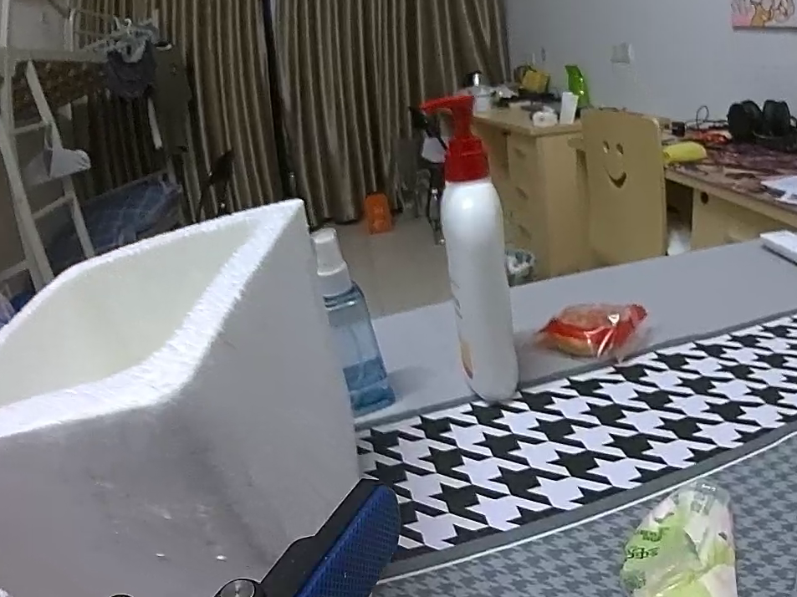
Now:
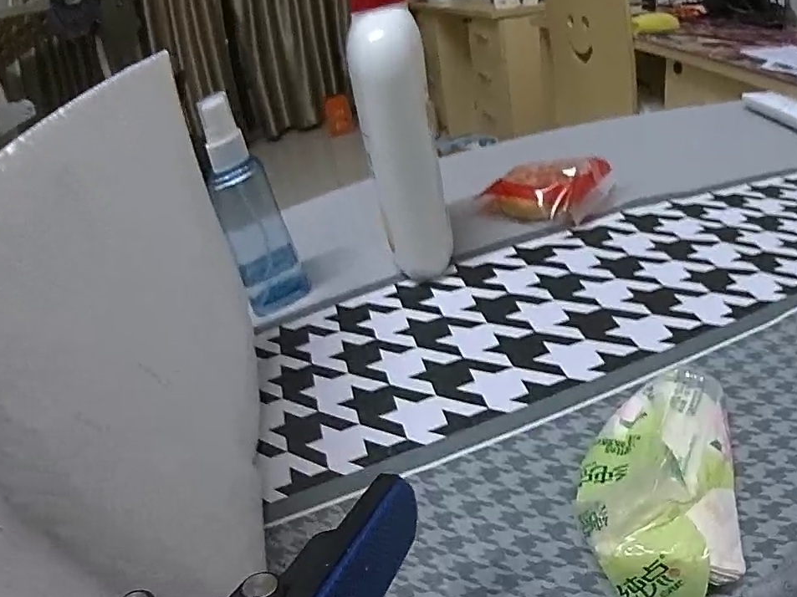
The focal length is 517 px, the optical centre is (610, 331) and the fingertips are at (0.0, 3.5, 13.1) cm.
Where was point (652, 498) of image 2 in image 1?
[676, 568]
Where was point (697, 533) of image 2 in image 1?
[706, 592]
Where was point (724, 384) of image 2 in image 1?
[732, 493]
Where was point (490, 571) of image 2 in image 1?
out of view
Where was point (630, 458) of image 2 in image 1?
[660, 543]
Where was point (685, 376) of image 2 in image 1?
[702, 487]
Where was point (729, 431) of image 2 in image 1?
[733, 527]
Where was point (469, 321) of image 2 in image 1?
[534, 439]
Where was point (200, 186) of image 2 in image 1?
[323, 310]
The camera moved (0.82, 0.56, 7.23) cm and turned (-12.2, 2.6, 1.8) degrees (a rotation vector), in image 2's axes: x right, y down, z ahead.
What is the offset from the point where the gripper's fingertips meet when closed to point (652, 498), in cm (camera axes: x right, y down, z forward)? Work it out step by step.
Same point in image 1: (676, 568)
Lens distortion: too large to triangulate
Estimated depth ≈ 14.0 cm
Right of the camera ≈ 1.2 cm
Down from the camera ≈ 4.7 cm
From the fingertips = (right, down, depth) - fingertips = (1.2, 4.7, 14.0) - (0.0, 3.5, 13.1) = (1.2, 1.2, 0.9) cm
Between the fingers? maybe
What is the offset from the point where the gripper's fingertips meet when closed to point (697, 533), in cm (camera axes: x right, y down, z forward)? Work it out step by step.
Same point in image 1: (706, 592)
Lens distortion: too large to triangulate
Estimated depth ≈ 13.6 cm
Right of the camera ≈ 2.4 cm
Down from the camera ≈ 5.6 cm
From the fingertips = (right, down, depth) - fingertips = (2.4, 5.6, 13.6) - (0.0, 3.5, 13.1) = (2.4, 2.1, 0.5) cm
Between the fingers? no
